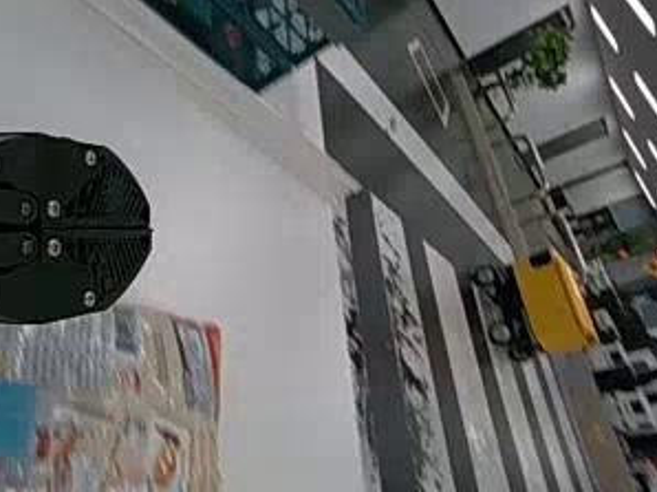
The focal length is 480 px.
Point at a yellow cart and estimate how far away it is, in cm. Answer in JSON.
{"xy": [545, 323], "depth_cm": 373.3}
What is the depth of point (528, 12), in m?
8.56
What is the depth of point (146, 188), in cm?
37.3
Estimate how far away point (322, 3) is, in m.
0.46
